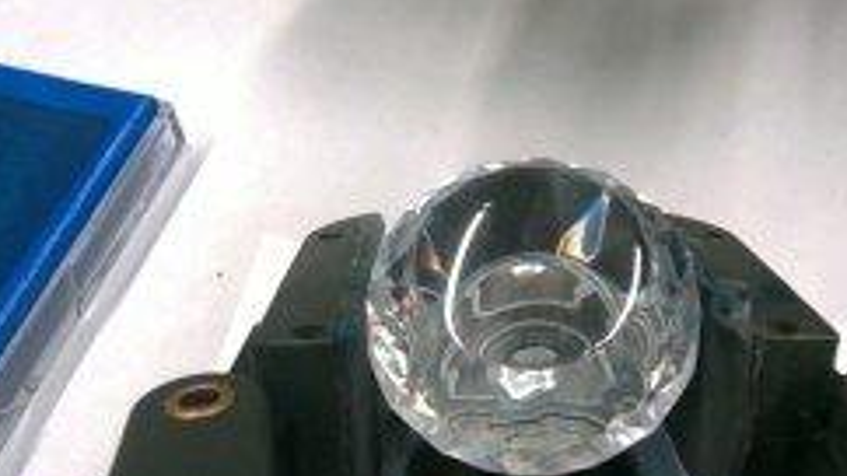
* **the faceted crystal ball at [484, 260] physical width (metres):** 0.04
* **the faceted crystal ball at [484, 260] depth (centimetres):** 10
